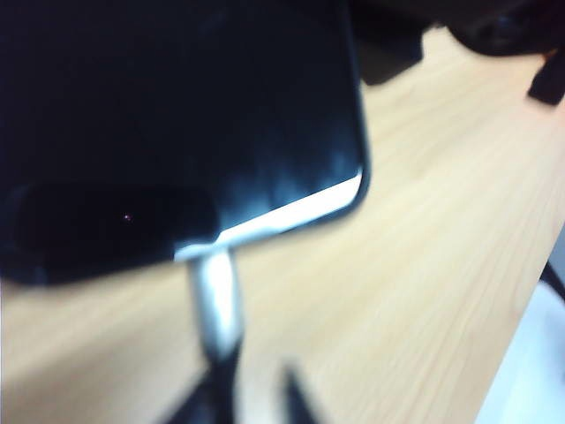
[request] What's the depth to pixel (45, 197)? Answer in a sentence.
[reply] The camera is 0.065 metres from pixel (45, 197).
[request] Say the depth of pixel (143, 197). Tell me briefly.
[reply] 0.070 metres, roughly.
[request] Estimate the distance that separates pixel (210, 140) and pixel (291, 247). Tell me briefly.
[reply] Estimated: 0.143 metres.
[request] Please compute the straight-line distance between pixel (379, 290) and pixel (143, 197). Answer in a sentence.
[reply] I'd say 0.189 metres.
